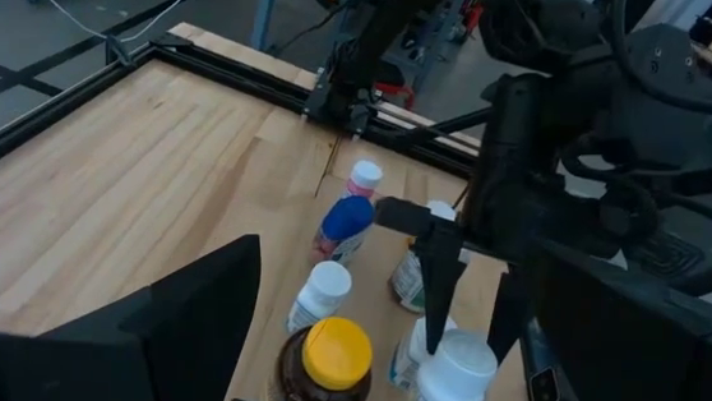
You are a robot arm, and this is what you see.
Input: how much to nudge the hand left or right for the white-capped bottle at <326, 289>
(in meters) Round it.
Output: 0.04 m to the left or so.
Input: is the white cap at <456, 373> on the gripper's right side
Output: Yes.
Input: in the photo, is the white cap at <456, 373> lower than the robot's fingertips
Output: Yes.
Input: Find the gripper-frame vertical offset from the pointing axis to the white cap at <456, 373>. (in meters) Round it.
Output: The gripper should go 0.16 m down.
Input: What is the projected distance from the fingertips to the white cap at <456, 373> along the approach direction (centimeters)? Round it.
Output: About 13 cm along the axis.
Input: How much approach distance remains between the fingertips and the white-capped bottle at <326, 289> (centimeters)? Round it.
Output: I'd say 23 cm.
